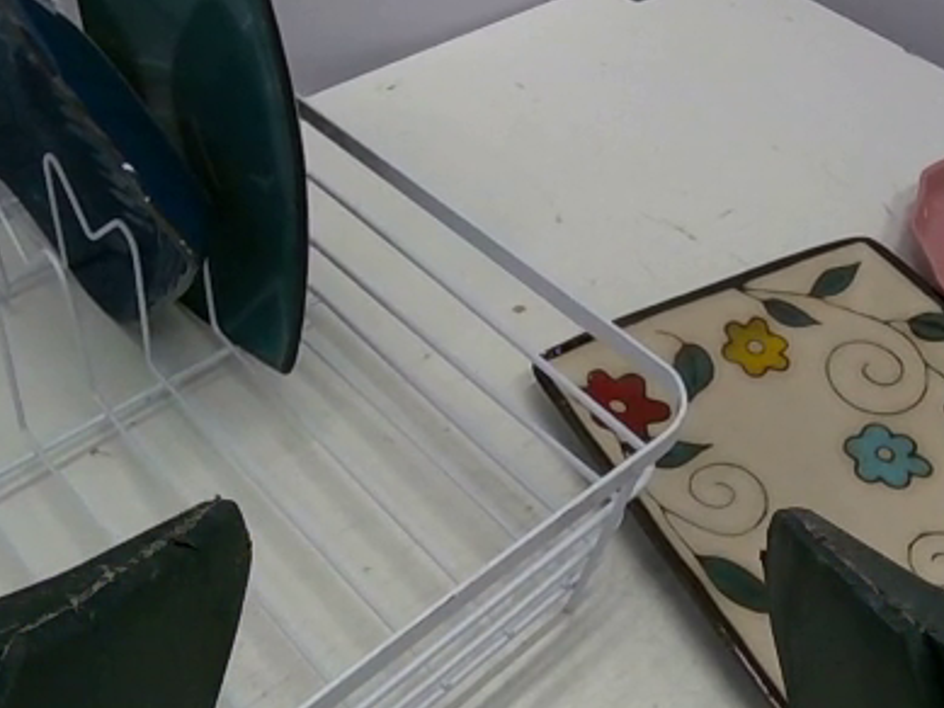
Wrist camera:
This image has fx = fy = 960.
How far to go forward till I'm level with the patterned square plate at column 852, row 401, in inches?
8.2 in forward.
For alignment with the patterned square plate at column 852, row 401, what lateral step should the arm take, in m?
Just about 0.152 m to the right.
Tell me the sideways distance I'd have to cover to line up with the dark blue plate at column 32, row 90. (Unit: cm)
19.0 cm to the left to line up with the dark blue plate at column 32, row 90.
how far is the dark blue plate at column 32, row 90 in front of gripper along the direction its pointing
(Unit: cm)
24.6 cm in the pointing direction.
